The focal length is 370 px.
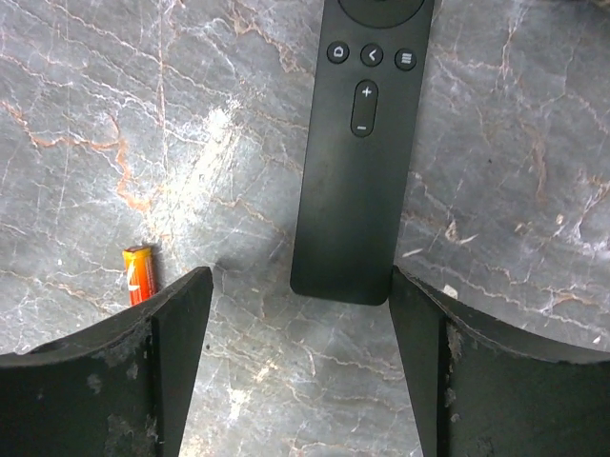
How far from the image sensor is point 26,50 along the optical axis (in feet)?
0.493

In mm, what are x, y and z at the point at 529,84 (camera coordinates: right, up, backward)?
(86, 55, -140)

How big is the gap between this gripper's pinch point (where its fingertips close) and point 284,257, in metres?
0.010

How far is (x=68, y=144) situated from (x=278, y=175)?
90 mm

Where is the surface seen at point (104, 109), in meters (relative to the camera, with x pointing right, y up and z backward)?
(-0.082, 0.049, -0.151)

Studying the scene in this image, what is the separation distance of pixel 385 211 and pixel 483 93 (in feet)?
0.195

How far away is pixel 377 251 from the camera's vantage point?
0.143m

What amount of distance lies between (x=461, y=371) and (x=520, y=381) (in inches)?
0.91

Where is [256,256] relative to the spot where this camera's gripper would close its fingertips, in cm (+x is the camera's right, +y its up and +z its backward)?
(-1.7, 0.7, -0.6)

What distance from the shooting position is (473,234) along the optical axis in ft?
0.488

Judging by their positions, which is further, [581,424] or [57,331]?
[57,331]

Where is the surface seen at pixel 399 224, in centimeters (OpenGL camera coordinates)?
(3.9, 0.2, -15.0)

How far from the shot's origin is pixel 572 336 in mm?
152

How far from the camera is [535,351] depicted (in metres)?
0.067

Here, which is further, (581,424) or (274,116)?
(274,116)

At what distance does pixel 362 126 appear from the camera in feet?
0.441

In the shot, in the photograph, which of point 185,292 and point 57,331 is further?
point 57,331

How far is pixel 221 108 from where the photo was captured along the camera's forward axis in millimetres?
148

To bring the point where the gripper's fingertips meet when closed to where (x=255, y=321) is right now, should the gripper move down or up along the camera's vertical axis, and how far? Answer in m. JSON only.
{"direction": "down", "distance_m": 0.021}

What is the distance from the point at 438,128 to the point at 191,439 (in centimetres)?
17.3

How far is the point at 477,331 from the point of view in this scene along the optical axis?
0.083 m

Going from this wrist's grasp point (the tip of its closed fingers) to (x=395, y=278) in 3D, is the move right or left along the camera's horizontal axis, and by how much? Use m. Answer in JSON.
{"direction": "right", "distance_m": 0.037}

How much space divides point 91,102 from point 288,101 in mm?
81

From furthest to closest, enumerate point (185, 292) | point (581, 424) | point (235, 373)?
point (235, 373)
point (185, 292)
point (581, 424)

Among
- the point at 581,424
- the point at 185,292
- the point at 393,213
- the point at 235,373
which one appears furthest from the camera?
the point at 235,373

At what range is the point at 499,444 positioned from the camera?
71 millimetres

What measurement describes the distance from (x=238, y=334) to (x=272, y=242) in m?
0.043
